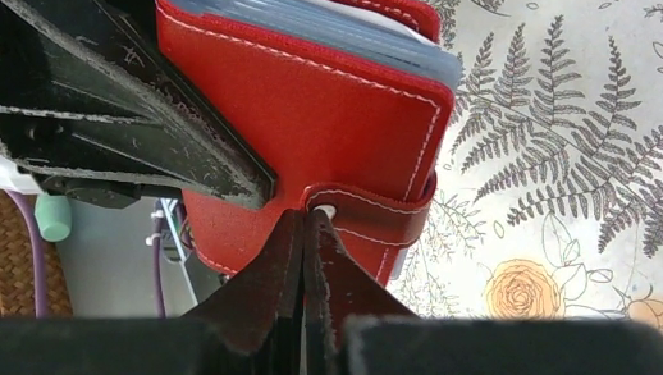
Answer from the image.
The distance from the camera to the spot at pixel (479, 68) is 30.3 cm.
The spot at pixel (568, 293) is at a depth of 25.9 cm.
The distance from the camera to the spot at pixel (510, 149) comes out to 28.6 cm.
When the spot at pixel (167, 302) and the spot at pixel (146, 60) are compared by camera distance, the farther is the spot at pixel (167, 302).
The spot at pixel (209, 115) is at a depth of 14.3 cm.
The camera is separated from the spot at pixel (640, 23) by 24.5 cm.
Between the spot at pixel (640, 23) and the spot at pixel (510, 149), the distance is 8.1 cm.
